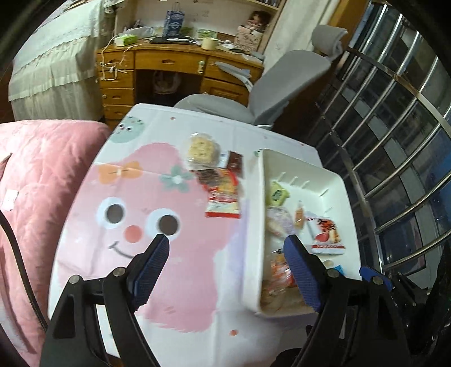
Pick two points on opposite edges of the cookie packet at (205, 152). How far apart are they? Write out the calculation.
Physical size ≈ 7.6 cm
Endpoints: (188, 150), (219, 155)
Size in pixels = √((219 - 188)² + (155 - 150)²) = 31 px
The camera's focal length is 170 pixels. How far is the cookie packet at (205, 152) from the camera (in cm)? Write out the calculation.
Distance from the camera = focal length × physical size / size in pixels = 170 × 7.6 / 31 = 41.7 cm
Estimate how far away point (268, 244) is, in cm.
32.9
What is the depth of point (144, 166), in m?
0.366
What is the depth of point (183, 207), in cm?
33.9
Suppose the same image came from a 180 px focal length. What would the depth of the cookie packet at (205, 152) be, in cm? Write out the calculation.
Distance from the camera = focal length × physical size / size in pixels = 180 × 7.6 / 31 = 44.1 cm
